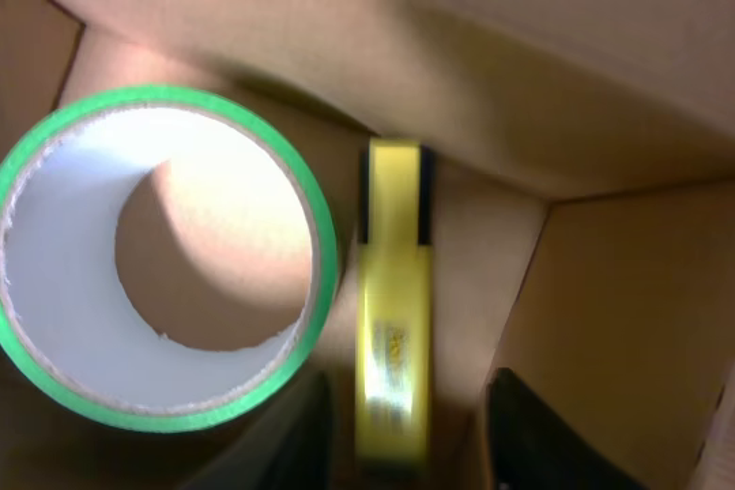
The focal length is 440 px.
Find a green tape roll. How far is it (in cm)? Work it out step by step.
Position in the image: (170, 415)
Opposite edges: (78, 413), (233, 104)
Span in the image = √((233 - 78)² + (413 - 104)²) = 346 px
Real span ≈ 8.9 cm
Depth = focal length × real span / span in the image = 440 × 8.9 / 346 = 11.3 cm
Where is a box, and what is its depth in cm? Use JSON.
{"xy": [626, 123], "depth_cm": 8.6}
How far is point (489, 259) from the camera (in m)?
0.171
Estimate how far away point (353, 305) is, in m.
0.166
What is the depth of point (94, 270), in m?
0.146
